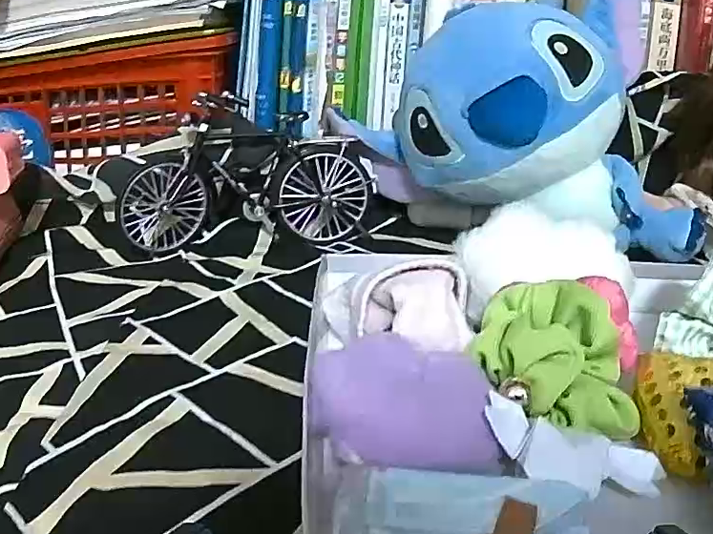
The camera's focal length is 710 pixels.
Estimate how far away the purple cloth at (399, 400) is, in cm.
26.9
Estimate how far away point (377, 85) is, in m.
0.505
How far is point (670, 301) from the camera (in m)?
0.401
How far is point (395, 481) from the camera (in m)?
0.243
